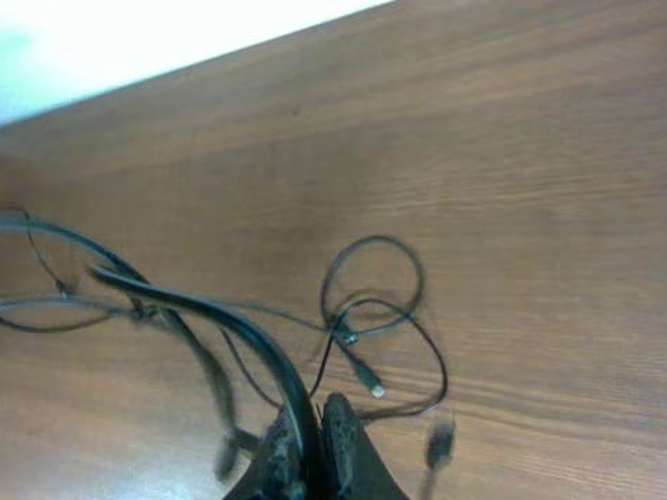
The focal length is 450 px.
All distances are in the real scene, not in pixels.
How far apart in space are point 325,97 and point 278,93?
2.76 inches

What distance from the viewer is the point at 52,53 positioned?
64.5cm

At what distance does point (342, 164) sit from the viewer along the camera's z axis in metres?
0.461

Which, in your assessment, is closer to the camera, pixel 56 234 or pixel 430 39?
pixel 430 39

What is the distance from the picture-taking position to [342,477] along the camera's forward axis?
61mm

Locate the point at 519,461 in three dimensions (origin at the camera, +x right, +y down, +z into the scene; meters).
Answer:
(0.131, 0.150, 0.320)

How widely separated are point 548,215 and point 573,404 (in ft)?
0.461

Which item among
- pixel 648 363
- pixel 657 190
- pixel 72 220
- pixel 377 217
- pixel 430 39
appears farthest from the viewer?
pixel 72 220

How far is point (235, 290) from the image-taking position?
47.7 cm

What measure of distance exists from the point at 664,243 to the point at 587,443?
0.486ft

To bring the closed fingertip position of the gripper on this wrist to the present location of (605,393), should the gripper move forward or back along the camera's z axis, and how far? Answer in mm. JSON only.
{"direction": "forward", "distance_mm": 214}

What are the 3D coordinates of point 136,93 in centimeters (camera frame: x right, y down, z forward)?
(-29.8, -23.7, 67.2)

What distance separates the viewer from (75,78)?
0.702 m

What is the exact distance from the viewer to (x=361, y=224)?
0.431m

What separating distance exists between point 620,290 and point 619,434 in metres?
0.096

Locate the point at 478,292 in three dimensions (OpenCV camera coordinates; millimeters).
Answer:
(116, 34, 365)

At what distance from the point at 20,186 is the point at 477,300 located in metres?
0.780

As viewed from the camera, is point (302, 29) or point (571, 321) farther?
point (302, 29)

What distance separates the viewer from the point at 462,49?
0.436 m

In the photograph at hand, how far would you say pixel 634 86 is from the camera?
35.4 centimetres

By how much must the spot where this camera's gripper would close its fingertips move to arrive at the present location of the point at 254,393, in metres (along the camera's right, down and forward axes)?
(-0.073, 0.104, 0.337)

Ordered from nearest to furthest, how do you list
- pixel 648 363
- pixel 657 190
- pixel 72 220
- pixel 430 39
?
1. pixel 648 363
2. pixel 657 190
3. pixel 430 39
4. pixel 72 220

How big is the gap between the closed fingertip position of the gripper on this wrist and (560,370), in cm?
28.7

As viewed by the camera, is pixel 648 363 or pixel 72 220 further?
pixel 72 220

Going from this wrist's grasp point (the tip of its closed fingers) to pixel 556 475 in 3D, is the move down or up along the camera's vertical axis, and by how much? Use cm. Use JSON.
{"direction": "down", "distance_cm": 11.9}

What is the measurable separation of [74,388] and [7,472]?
152 millimetres

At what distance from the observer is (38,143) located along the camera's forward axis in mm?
771
